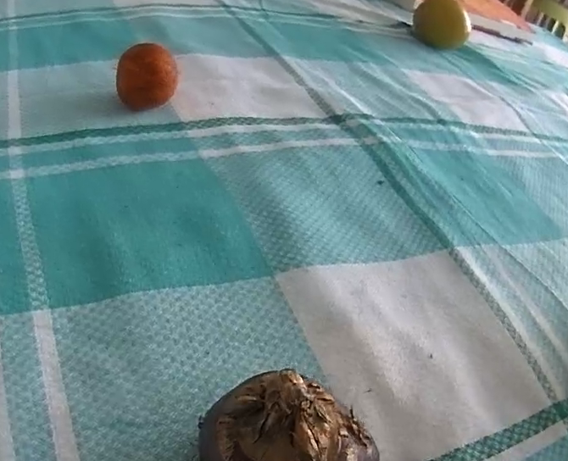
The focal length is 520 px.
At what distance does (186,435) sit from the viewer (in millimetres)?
125

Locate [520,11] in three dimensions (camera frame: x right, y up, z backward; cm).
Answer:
(95.9, 93.5, -185.8)

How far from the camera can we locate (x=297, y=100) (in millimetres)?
279

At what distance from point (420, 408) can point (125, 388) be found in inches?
3.42

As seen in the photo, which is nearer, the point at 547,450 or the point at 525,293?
the point at 547,450

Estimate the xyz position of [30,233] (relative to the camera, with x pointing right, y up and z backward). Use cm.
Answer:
(-8.6, 0.2, -16.4)

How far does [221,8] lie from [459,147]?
0.678 feet

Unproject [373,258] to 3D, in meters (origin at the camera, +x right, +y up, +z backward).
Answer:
(0.034, -0.010, -0.196)

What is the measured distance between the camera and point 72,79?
0.252 metres

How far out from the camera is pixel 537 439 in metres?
0.150

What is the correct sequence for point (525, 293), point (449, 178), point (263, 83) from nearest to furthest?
point (525, 293) → point (449, 178) → point (263, 83)

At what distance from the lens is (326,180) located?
0.741 ft

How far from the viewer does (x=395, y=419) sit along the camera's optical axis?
0.143 metres

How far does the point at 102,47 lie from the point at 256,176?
0.149 m

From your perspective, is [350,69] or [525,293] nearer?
[525,293]

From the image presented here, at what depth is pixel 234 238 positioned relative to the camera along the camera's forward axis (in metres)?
0.184

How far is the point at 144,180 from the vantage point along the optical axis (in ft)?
0.648

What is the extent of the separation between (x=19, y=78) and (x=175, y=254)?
0.157 metres

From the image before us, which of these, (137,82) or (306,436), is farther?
(137,82)

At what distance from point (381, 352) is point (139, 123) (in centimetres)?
14.7

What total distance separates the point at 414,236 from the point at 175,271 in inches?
3.98

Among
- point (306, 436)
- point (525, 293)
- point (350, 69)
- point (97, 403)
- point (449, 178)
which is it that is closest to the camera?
point (306, 436)

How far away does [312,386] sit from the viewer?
0.121 metres
